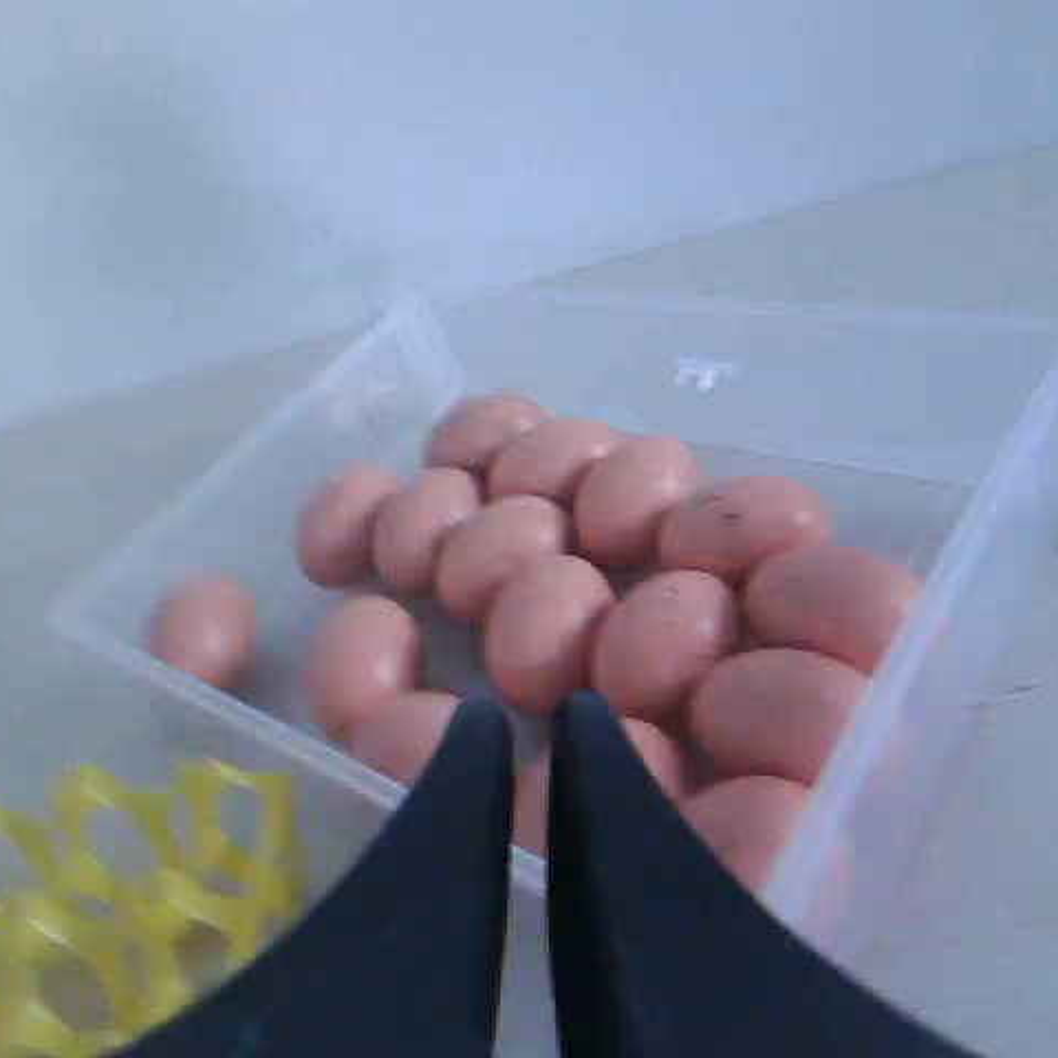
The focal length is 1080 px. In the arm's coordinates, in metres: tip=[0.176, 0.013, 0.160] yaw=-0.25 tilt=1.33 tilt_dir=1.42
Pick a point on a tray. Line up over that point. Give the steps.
Tray: at (56, 893)
Spot straight below the gripper: below the image
Offset right in the image ≈ -0.217 m
Offset up in the image ≈ 0.132 m
Image right, in the arm's axes = (cos(yaw), sin(yaw)) = (cos(-0.25), sin(-0.25)) = (0.969, -0.247)
Image up, in the arm's axes = (-sin(yaw), cos(yaw)) = (0.247, 0.969)
Move = offset right × image right + offset up × image up = -0.217 × (0.969, -0.247) + 0.132 × (0.247, 0.969) = (-0.178, 0.182) m
Target = tip + move = (0.176, 0.013) + (-0.178, 0.182) = (-0.002, 0.195) m
Length of the move = √((-0.178)² + 0.182²) = 0.255 m
Already lined up (within 0.02 m)? 0.255 ≥ 0.02, so no
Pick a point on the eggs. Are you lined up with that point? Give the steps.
Eggs: at (549, 629)
Spot straight below the gripper: below the image
Offset right in the image ≈ -0.046 m
Offset up in the image ≈ 0.183 m
Image right, in the arm's axes = (cos(yaw), sin(yaw)) = (cos(-0.25), sin(-0.25)) = (0.969, -0.247)
Image up, in the arm's axes = (-sin(yaw), cos(yaw)) = (0.247, 0.969)
Move = offset right × image right + offset up × image up = -0.046 × (0.969, -0.247) + 0.183 × (0.247, 0.969) = (0.001, 0.189) m
Target = tip + move = (0.176, 0.013) + (0.001, 0.189) = (0.177, 0.202) m
Length of the move = √(0.001² + 0.189²) = 0.189 m
Lined up (within 0.02 m)? 0.189 ≥ 0.02, so no
